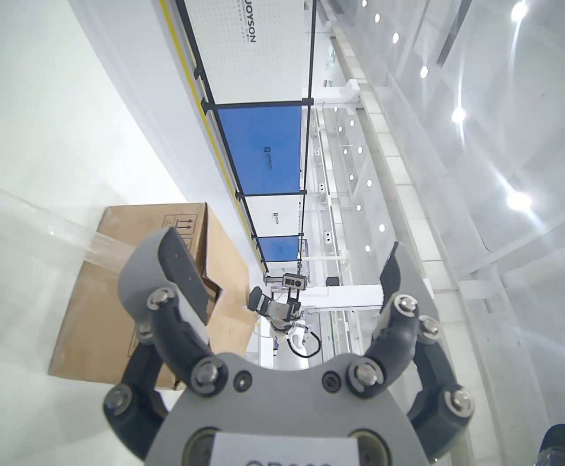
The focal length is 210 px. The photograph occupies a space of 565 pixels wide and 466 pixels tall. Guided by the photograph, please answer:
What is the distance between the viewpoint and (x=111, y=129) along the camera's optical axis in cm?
32.8

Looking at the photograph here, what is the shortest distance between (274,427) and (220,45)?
250.0cm

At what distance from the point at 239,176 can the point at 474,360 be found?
5.805 m

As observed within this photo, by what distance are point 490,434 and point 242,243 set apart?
19.627 feet

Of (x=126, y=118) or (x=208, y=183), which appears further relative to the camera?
(x=208, y=183)

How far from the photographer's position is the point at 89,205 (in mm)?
292

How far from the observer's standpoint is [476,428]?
348.9 centimetres

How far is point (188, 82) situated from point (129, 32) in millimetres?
798

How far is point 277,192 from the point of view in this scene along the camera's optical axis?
344.3cm

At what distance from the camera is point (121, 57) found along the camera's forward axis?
107.3 cm

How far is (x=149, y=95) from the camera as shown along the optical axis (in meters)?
1.343

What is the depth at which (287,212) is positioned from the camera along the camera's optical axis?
3858 mm

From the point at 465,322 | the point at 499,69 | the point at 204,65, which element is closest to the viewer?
the point at 204,65

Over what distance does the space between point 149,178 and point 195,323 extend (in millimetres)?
449

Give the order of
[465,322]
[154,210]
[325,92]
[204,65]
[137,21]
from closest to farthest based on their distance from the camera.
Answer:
[154,210] → [137,21] → [204,65] → [465,322] → [325,92]

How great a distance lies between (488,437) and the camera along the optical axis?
3.381 metres

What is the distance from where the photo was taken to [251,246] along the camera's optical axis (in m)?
4.593

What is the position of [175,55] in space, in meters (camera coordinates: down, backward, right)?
(-1.458, -1.639, -0.935)

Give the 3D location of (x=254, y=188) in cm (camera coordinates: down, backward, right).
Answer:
(-71.2, -334.7, -54.0)

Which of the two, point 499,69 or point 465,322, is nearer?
point 499,69

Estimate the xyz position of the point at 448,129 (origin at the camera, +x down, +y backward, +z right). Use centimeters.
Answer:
(-237.2, -461.1, 364.5)

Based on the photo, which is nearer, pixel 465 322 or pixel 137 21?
pixel 137 21

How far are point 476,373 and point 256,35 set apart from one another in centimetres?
649.9
